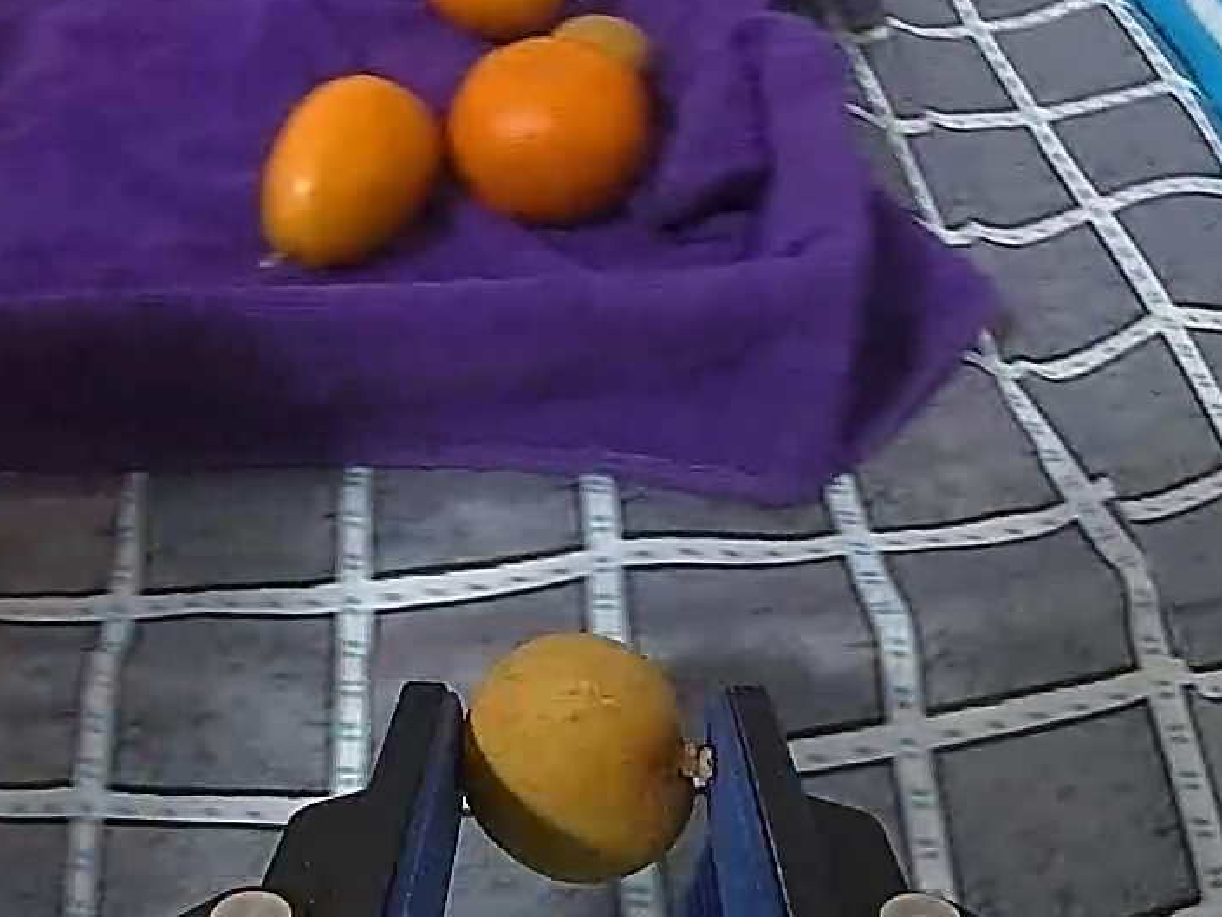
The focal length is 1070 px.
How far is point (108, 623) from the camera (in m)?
0.17
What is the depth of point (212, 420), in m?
0.17
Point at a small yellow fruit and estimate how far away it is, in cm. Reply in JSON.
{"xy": [579, 780], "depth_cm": 10.8}
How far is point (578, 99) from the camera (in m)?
0.20
